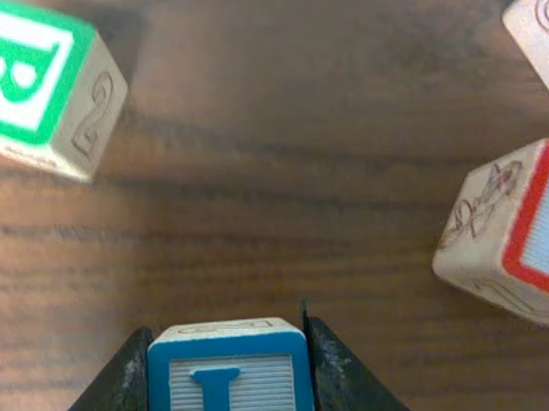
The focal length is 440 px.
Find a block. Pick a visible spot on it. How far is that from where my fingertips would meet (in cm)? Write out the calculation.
Where the fingertips would meet: at (218, 364), depth ~ 9.5 cm
Block: at (231, 394), depth ~ 8.1 cm
Ahead = object depth - fingertip depth = 8.1 - 9.5 = -1.4 cm
Right of the fingertips ~ 0.2 cm
Down from the fingertips ~ 0.0 cm
Straight-line distance = sqrt(ahead**2 + right**2 + down**2) = sqrt((-1.4)**2 + 0.2**2 + 0.0**2) = 1.4 cm
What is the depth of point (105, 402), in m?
0.066
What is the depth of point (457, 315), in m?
0.110
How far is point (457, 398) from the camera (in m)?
0.106
